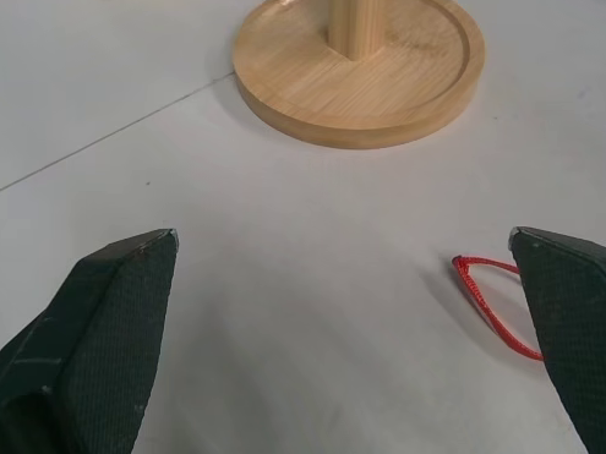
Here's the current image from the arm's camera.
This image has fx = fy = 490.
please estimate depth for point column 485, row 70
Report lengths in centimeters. About 24.4 centimeters.
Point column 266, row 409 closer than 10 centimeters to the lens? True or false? False.
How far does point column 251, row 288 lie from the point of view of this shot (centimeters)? About 18.0 centimeters.
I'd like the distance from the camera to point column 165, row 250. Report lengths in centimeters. About 9.5 centimeters.
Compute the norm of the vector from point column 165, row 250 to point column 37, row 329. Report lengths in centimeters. About 3.3 centimeters.
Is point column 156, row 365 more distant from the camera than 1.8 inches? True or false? True.
